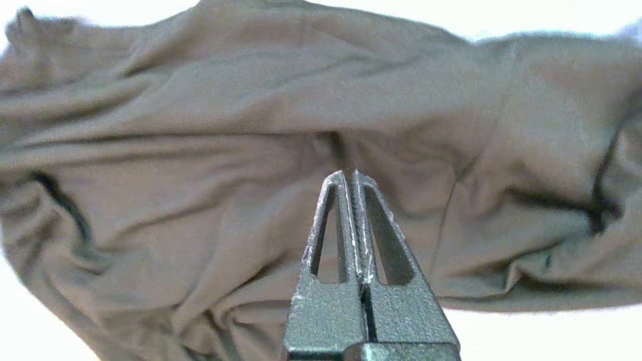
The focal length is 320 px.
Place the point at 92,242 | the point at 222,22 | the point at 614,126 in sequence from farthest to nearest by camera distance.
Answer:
the point at 92,242
the point at 222,22
the point at 614,126

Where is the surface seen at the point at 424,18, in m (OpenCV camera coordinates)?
(0.059, -0.095, 0.185)

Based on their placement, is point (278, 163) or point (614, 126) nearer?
point (614, 126)

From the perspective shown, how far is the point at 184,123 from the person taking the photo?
0.230m

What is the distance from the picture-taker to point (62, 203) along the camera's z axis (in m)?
0.296

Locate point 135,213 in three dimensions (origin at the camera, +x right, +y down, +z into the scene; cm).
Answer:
(-15.9, 2.6, 27.2)

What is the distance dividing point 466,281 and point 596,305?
0.068 meters

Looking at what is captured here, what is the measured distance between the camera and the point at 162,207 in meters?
0.261

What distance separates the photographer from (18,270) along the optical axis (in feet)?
1.088

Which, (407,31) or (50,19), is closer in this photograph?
(407,31)

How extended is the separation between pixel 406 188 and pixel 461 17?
0.102 m

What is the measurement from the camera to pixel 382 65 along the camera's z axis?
0.187 m

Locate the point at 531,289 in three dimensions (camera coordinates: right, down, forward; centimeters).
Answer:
(12.7, 6.5, 19.5)

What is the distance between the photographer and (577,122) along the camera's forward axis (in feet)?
0.519

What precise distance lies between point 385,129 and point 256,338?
8.06 inches

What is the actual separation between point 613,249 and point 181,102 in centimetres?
27.2

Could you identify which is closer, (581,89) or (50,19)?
(581,89)

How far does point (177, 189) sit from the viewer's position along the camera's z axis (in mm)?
253

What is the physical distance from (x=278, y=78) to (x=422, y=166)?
0.353 ft

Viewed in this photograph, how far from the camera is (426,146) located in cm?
18.8

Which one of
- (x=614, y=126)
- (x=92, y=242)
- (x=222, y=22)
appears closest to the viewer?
(x=614, y=126)

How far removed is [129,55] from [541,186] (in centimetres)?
29.5

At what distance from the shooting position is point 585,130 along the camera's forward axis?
15.7cm
